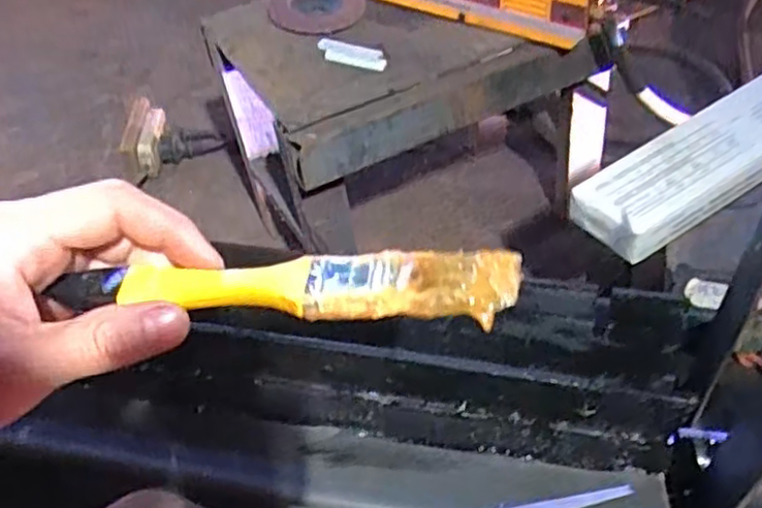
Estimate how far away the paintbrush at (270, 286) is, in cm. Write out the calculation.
Opposite edges: (71, 277), (524, 277)
Physical span parallel to the image plane ≈ 16.2 cm
Span in pixels = 524 - 71 = 453 px
Focal length ≈ 710 px
Distance from the camera = focal length × physical span / span in pixels = 710 × 16.2 / 453 = 25.4 cm
